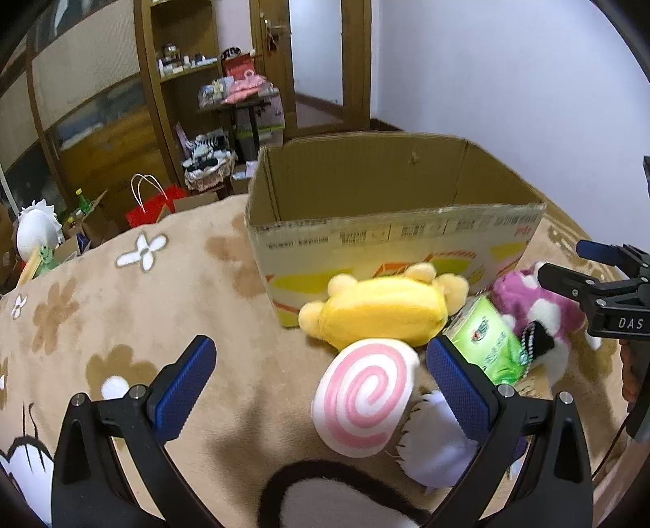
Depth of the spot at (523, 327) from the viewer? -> Approx. 16.5 centimetres
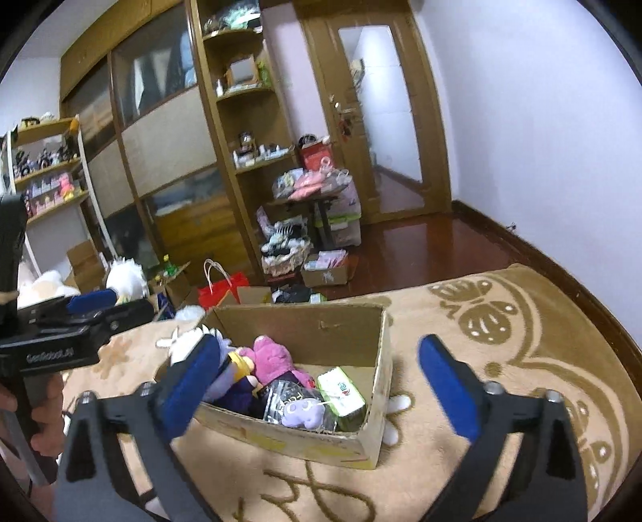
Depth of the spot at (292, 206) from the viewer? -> Approx. 154.8 centimetres
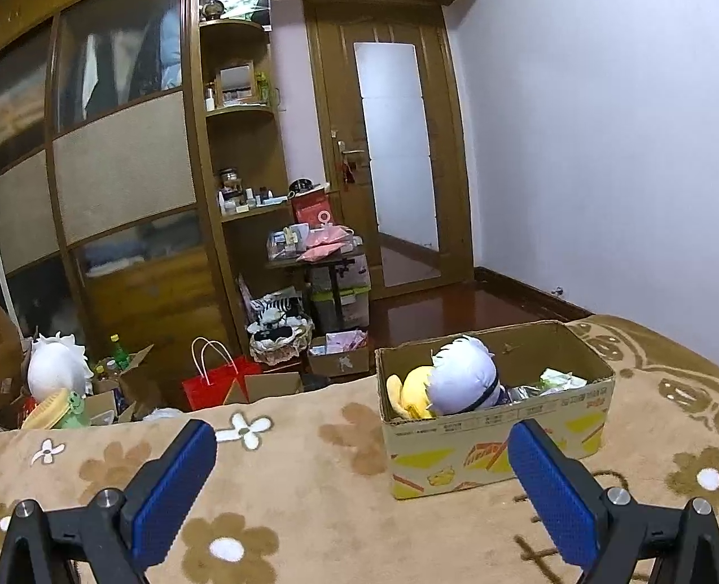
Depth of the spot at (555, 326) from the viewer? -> Approx. 40.2 centimetres
